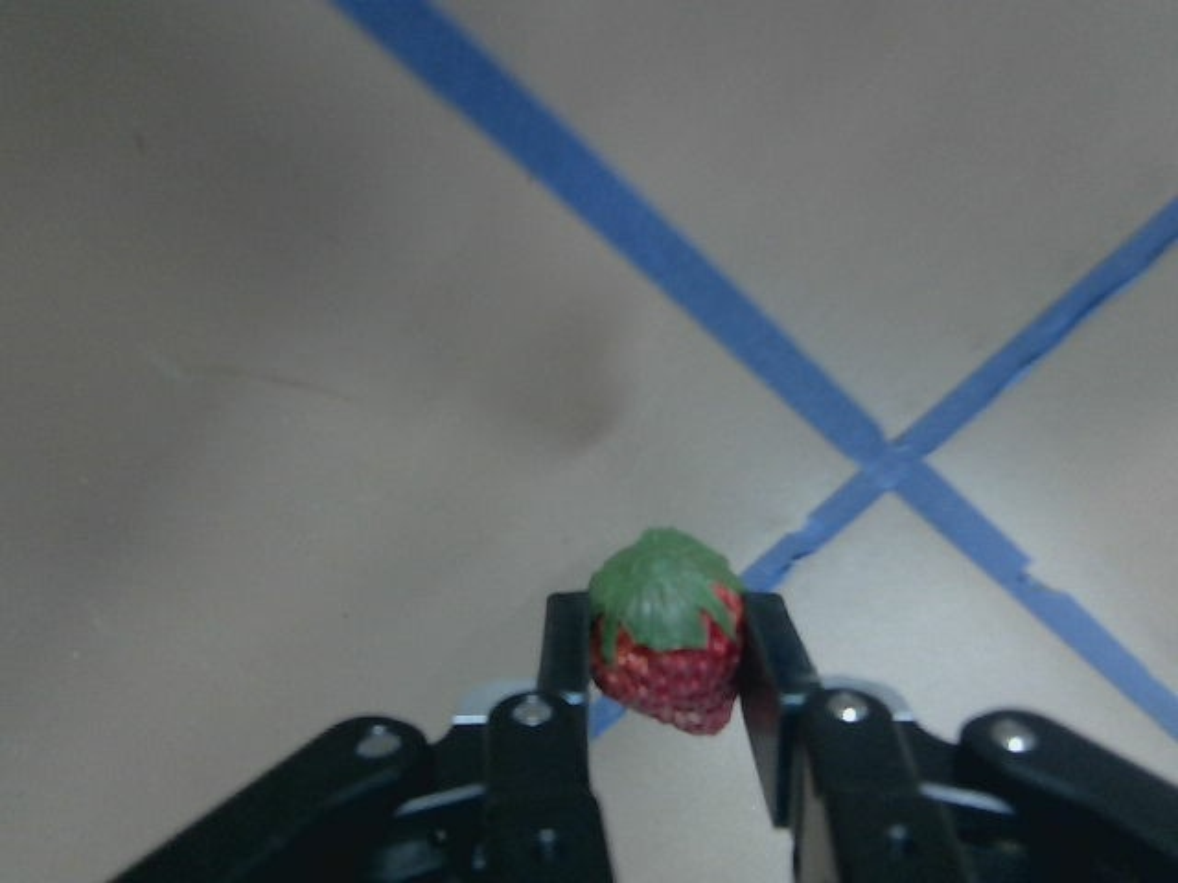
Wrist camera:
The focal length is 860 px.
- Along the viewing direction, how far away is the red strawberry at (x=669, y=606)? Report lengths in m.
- 0.140 m.
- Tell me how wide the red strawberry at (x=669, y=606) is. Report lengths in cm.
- 2.5 cm.
